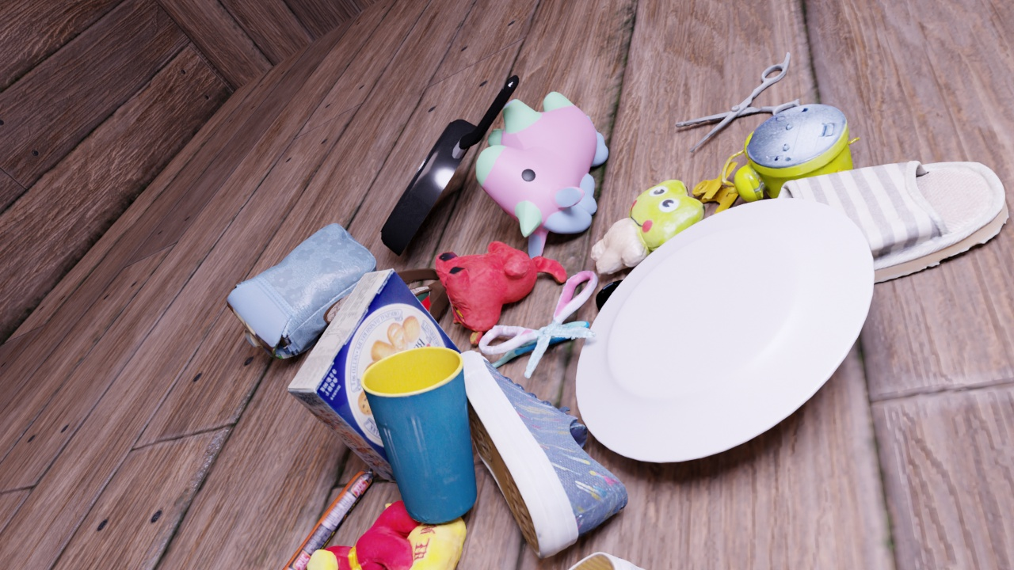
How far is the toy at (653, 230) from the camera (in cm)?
70.8
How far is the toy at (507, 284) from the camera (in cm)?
77.0
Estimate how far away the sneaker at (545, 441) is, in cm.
58.2
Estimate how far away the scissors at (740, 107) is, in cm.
79.2
